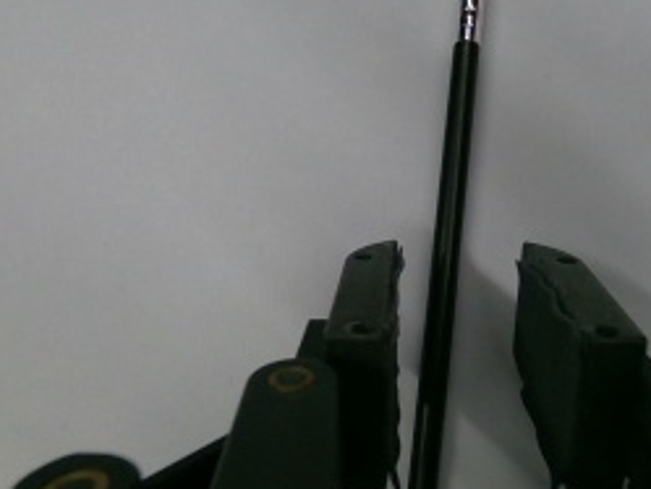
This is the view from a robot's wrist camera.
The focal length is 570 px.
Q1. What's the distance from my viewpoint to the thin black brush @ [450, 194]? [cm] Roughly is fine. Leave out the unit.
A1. 12

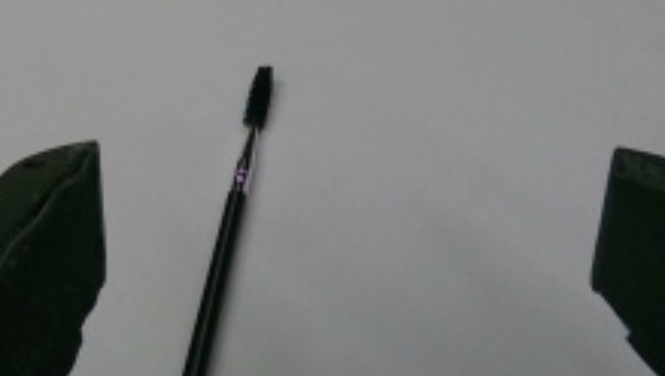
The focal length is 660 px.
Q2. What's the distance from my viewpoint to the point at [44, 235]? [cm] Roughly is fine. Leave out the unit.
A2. 7

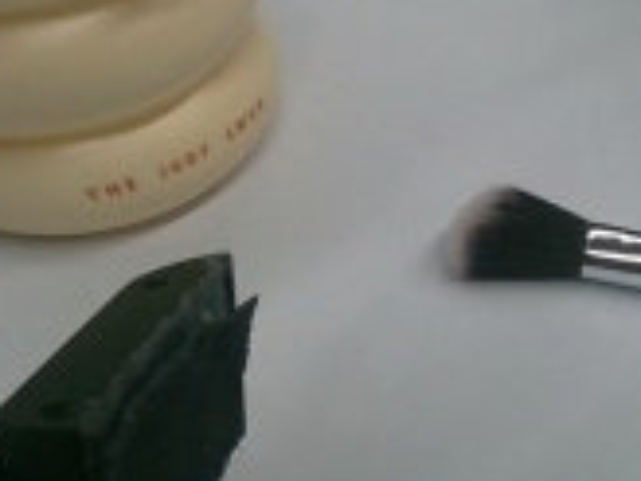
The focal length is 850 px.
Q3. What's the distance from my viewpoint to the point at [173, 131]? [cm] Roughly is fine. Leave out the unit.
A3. 22

